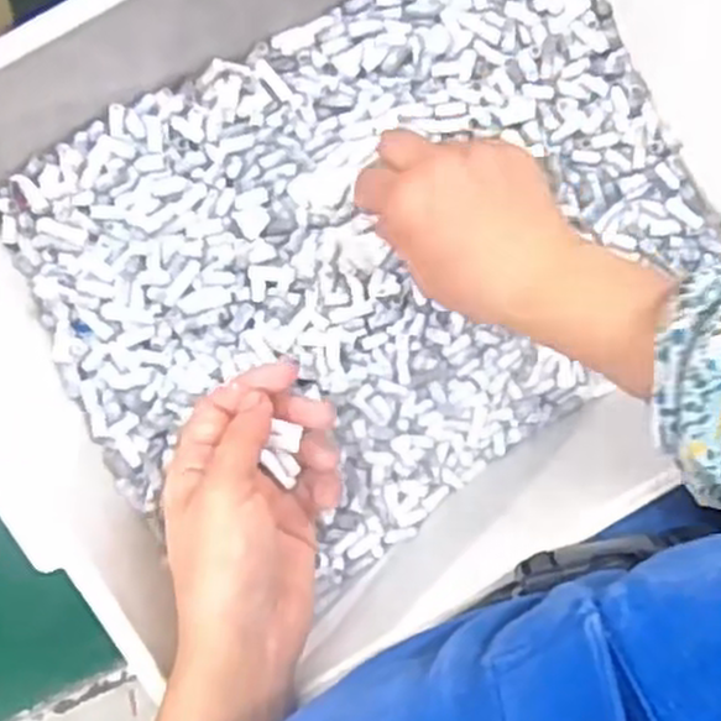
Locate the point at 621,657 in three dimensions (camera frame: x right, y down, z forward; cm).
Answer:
(6.3, 7.2, 22.0)

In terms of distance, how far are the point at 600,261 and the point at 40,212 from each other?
26.0cm

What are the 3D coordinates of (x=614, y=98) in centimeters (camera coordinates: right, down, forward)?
(12.9, -13.2, 47.3)

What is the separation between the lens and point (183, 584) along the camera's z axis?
0.360 m

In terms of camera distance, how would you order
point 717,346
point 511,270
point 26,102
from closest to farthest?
point 717,346 → point 511,270 → point 26,102

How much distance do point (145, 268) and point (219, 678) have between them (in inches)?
7.83

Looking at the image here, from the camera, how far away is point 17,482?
1.256 feet

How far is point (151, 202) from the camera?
18.01 inches

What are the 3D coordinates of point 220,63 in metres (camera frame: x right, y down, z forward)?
(-0.065, -0.140, 0.460)

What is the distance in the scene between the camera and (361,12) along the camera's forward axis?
0.470 meters

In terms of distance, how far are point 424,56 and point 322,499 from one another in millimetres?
227

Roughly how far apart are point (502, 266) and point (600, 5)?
163 millimetres

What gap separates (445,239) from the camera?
402 mm

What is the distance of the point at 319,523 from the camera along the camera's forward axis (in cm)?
45.1

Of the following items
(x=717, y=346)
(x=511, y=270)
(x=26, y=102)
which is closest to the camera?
(x=717, y=346)

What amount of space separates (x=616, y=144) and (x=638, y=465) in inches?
6.78

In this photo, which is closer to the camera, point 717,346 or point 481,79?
point 717,346

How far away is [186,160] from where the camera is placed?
1.512ft

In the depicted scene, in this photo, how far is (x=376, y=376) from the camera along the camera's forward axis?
470 millimetres

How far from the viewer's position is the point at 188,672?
349 mm

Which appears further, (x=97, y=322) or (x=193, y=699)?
(x=97, y=322)

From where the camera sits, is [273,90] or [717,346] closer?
[717,346]

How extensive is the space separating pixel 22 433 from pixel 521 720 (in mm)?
259
